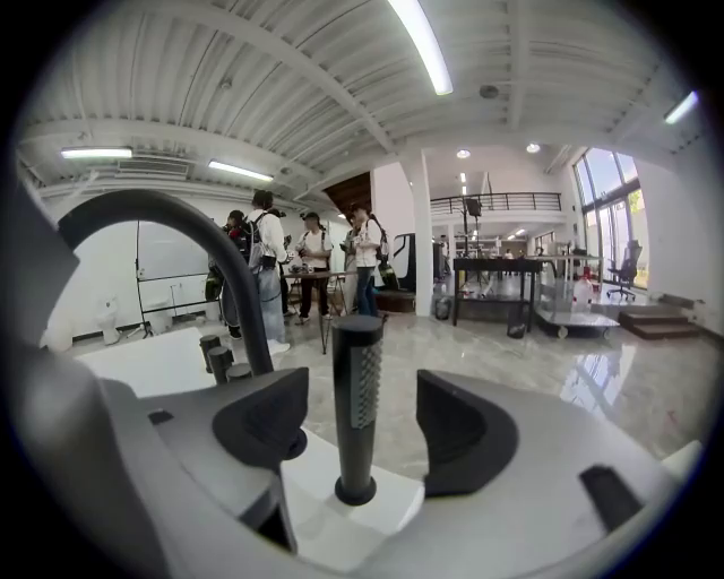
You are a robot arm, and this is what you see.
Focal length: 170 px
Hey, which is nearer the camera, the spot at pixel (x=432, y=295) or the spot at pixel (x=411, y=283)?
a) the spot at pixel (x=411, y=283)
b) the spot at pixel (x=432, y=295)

b

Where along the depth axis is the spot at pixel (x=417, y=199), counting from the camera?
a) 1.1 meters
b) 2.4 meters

b

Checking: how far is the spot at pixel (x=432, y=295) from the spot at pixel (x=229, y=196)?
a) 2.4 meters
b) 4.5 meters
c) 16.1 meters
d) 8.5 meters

b

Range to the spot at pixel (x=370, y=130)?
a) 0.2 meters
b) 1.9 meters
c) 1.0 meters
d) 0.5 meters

b

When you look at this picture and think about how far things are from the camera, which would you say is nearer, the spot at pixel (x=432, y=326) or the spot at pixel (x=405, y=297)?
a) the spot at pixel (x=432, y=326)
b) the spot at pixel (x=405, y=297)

a

